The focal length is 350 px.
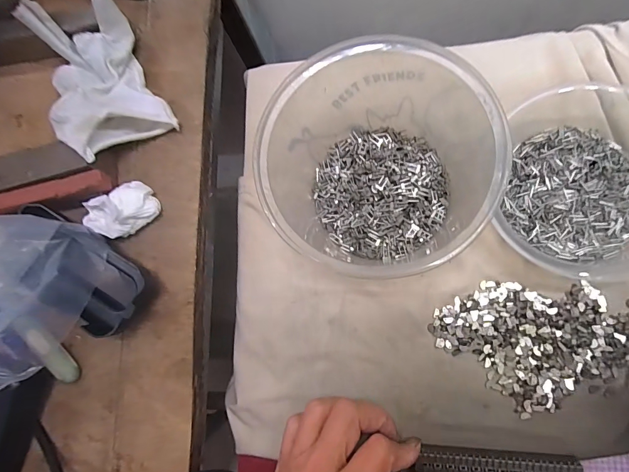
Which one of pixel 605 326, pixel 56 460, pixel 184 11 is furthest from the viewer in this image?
pixel 184 11

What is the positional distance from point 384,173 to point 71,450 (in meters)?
0.288

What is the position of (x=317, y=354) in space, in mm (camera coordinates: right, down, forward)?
(3, 85, 250)

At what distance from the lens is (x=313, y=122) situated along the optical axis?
0.298 m

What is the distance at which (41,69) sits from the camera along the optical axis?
12.46 inches

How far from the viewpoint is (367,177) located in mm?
256

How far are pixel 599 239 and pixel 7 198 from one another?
0.393 metres

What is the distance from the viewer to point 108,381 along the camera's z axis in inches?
9.81

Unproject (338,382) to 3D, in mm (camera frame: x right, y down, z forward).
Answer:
(18, 104, 246)

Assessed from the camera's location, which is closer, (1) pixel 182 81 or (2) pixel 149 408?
(2) pixel 149 408

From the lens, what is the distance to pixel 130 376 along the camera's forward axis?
248 millimetres

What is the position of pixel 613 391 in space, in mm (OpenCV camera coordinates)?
(187, 97, 204)

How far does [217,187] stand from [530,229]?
25.6cm

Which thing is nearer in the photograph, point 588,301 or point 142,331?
point 588,301

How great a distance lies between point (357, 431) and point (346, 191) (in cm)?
15.9

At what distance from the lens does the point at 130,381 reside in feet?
0.813

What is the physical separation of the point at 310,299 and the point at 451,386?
0.114m

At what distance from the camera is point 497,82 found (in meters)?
0.270

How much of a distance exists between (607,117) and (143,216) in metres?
0.331

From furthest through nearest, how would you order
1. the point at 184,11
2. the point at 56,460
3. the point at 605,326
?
the point at 184,11, the point at 56,460, the point at 605,326

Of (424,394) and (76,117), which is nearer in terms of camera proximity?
(424,394)

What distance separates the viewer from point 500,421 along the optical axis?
0.219 m

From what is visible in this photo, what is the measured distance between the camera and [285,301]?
26.6 cm
